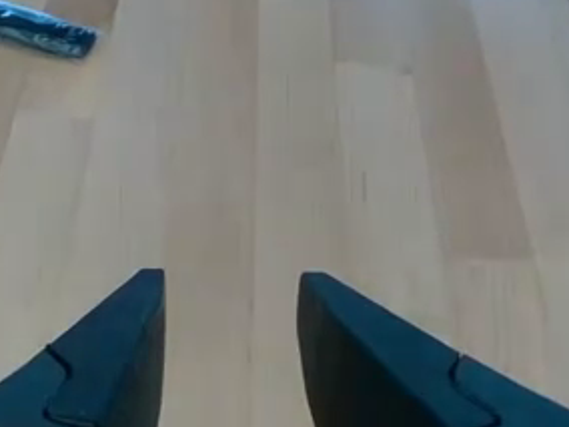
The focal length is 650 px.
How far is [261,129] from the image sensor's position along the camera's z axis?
0.373 metres

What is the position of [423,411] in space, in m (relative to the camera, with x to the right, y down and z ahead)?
(0.013, 0.019, 0.068)

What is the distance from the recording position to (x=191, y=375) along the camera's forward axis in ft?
0.967

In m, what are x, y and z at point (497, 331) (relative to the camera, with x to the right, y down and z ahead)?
(0.098, 0.056, 0.331)

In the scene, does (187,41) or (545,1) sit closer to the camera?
(187,41)

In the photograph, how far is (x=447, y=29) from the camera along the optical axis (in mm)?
438

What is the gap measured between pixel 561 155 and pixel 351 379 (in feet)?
1.135

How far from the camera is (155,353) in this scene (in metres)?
0.086

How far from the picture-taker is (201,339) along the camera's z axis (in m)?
0.304

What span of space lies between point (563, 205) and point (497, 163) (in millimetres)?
39

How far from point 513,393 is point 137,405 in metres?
0.040

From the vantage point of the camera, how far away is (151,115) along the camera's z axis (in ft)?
1.204

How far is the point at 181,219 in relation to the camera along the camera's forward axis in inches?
13.20

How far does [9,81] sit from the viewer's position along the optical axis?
0.365 metres

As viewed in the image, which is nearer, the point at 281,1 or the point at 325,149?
the point at 325,149

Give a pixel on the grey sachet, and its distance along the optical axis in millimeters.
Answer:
(5, 23), 383 millimeters

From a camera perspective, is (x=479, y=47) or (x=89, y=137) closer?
(x=89, y=137)
